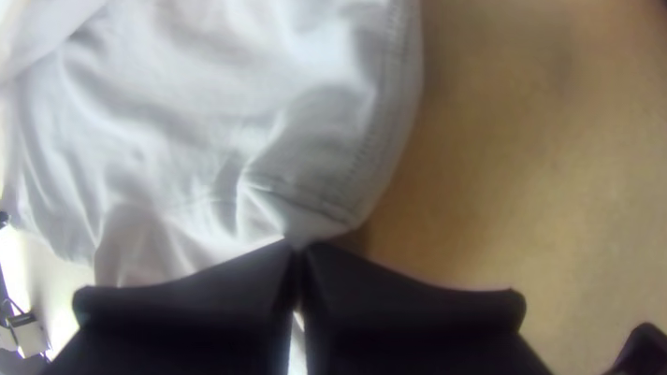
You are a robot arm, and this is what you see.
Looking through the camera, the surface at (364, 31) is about 10.8 centimeters away.
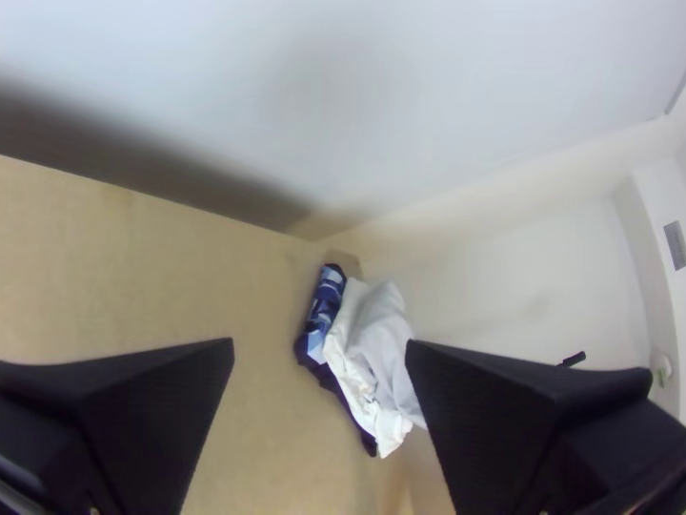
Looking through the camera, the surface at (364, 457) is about 55.5 centimeters away.
